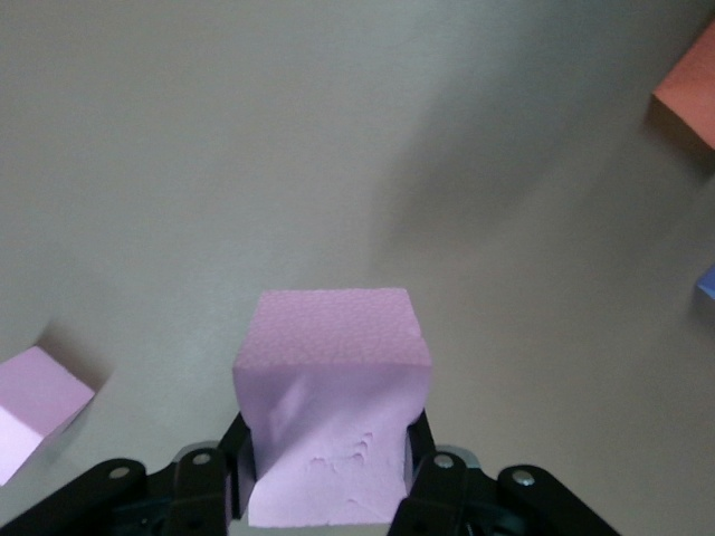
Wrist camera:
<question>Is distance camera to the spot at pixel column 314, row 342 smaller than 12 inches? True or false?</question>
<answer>True.</answer>
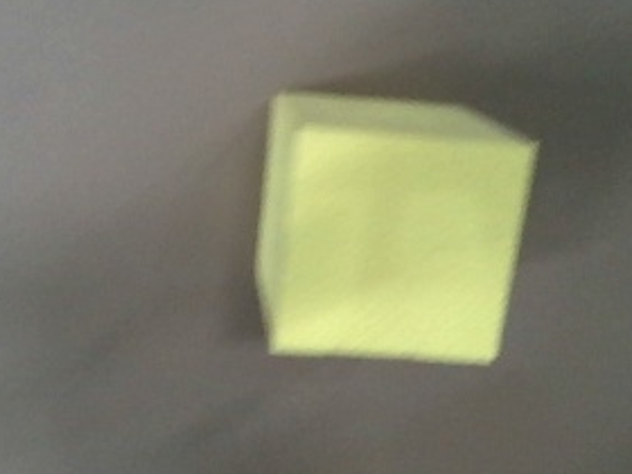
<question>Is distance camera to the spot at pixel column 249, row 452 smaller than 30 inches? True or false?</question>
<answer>True.</answer>
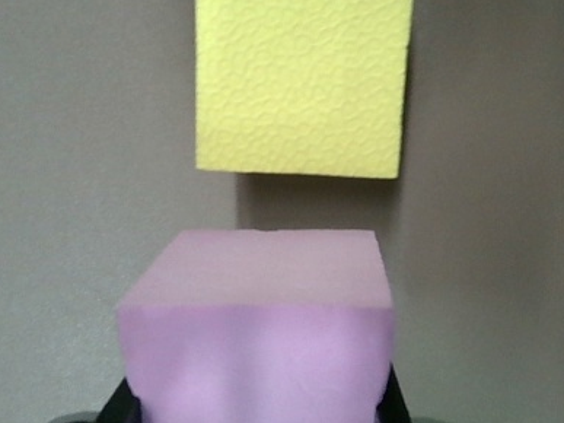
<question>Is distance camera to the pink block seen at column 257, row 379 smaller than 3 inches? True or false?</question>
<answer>False.</answer>
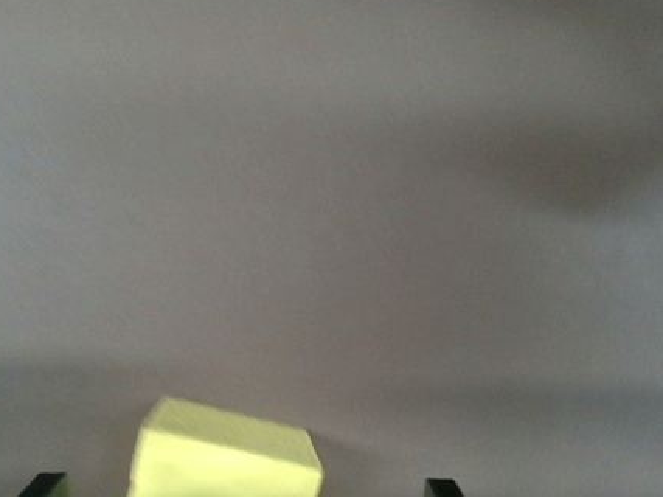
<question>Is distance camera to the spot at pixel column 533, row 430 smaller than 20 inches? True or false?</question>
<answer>True.</answer>
